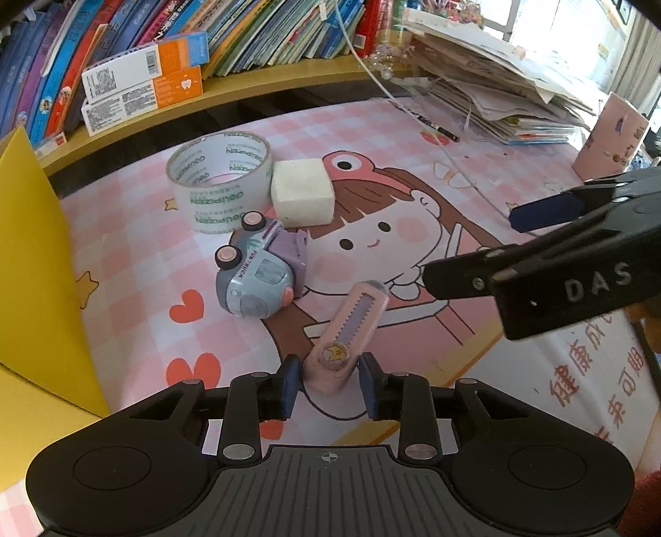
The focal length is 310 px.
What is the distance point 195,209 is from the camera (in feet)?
0.675

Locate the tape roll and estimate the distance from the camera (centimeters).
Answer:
[219, 185], 19.3 centimeters

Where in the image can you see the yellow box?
(34, 282)

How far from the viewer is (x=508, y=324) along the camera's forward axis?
0.074m

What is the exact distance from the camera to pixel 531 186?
31.6 centimetres

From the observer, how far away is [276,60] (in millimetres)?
378

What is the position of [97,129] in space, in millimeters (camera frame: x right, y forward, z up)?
(-263, 252, 162)

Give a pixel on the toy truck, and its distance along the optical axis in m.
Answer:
(259, 277), 0.158 m

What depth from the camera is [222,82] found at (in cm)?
33.5

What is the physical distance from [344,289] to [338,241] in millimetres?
43

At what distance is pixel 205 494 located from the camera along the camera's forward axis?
43mm

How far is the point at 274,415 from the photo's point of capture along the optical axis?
0.313ft

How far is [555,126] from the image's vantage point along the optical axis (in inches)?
15.04

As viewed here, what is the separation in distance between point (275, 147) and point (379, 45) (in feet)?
1.038

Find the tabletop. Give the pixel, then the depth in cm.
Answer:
[121, 264], 20.0 cm

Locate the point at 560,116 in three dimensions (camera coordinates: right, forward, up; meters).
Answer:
(0.355, 0.342, 0.244)

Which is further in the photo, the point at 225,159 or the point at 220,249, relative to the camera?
the point at 225,159

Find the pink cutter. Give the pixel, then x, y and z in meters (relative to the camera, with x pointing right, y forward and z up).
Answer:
[346,339], at (0.008, 0.149, -0.035)

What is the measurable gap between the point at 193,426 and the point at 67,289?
179mm

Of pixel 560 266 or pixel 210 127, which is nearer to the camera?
pixel 560 266

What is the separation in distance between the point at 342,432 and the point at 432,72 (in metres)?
0.484

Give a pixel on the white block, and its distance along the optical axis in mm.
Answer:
(303,191), 217 mm

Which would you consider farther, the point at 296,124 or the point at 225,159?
the point at 296,124
